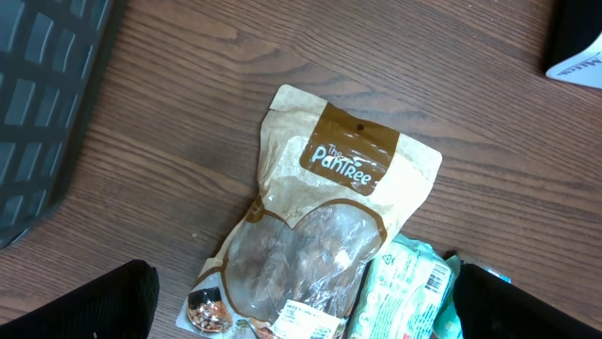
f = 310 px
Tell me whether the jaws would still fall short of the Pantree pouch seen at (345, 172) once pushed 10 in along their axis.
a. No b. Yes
a
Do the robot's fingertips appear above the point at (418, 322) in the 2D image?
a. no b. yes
b
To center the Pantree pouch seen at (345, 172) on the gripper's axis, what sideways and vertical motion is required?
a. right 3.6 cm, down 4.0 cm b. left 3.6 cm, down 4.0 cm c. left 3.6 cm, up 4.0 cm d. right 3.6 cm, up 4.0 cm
a
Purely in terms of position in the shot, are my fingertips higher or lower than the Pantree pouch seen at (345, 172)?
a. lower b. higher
a
